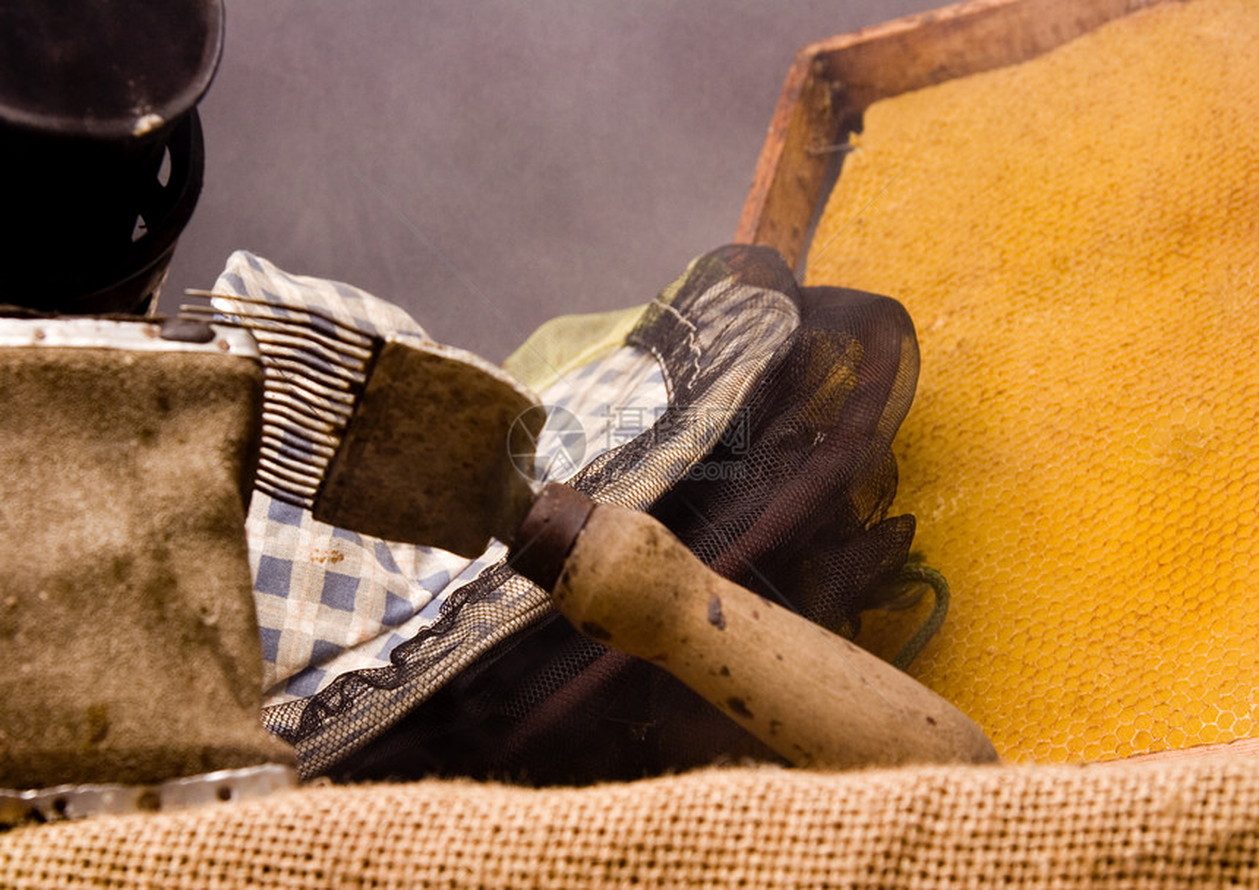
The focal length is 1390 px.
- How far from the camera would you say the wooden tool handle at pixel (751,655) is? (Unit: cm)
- 30.1cm
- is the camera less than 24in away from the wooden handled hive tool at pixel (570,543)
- Yes
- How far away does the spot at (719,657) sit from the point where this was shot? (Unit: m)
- 0.302m
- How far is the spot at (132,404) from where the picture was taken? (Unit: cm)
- 28.3cm
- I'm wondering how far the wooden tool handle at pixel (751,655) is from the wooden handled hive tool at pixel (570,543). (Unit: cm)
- 4.6cm
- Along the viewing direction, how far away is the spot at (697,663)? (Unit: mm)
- 304mm
